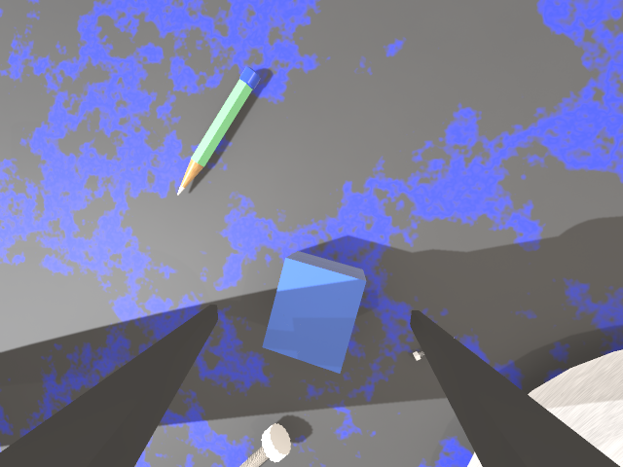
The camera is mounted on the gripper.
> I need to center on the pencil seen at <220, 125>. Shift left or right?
left
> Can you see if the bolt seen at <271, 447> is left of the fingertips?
yes
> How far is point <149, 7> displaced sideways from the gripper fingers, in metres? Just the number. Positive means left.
0.12
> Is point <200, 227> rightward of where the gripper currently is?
no
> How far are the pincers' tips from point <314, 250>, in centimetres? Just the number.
4
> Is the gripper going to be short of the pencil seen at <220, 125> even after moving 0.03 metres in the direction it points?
yes
